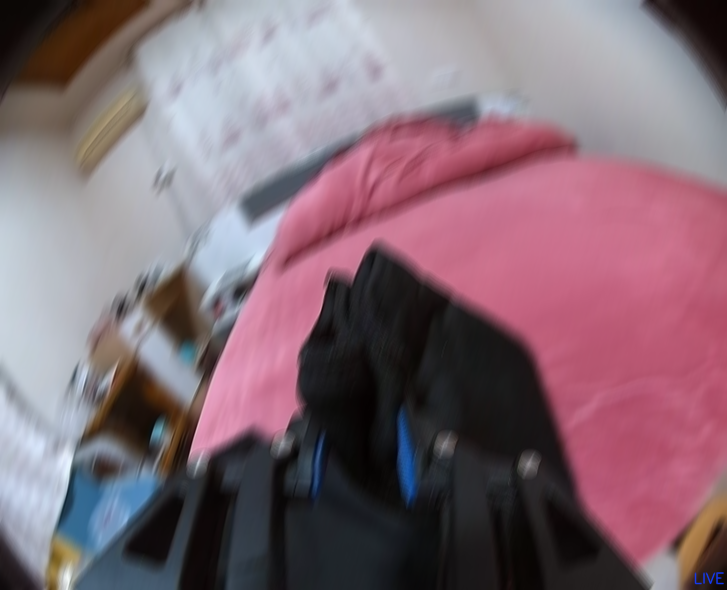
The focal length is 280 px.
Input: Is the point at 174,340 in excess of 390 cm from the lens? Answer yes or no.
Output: No.
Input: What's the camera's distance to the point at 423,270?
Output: It's roughly 61 cm from the lens.
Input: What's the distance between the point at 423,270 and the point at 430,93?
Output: My estimate is 179 cm.
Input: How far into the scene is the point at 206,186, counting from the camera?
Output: I'd say 159 cm.
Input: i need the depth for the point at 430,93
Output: 150 cm from the camera.
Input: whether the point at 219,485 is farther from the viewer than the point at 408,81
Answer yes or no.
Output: No.
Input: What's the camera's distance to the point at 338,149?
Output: 159 cm from the camera.
